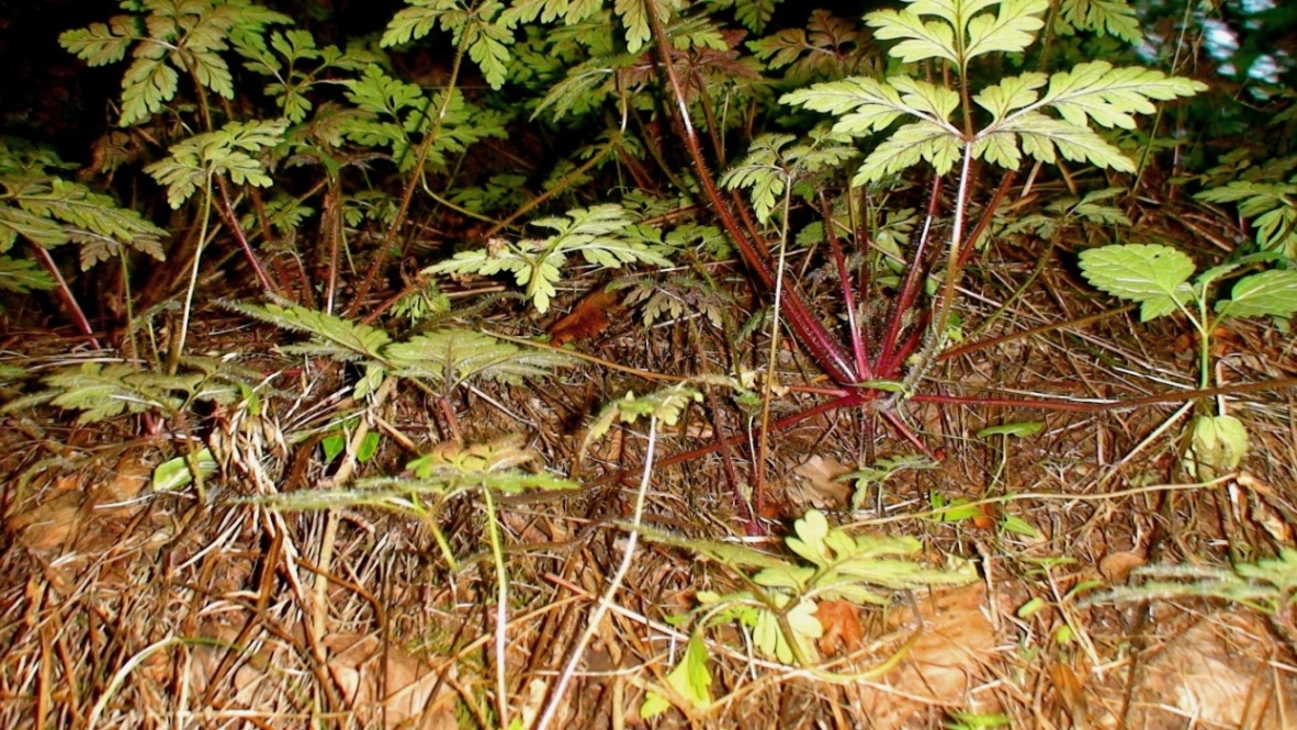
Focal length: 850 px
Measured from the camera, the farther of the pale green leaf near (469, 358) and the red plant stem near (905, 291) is the red plant stem.
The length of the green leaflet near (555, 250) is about 53 mm.
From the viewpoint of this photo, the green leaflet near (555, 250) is 188 mm away.
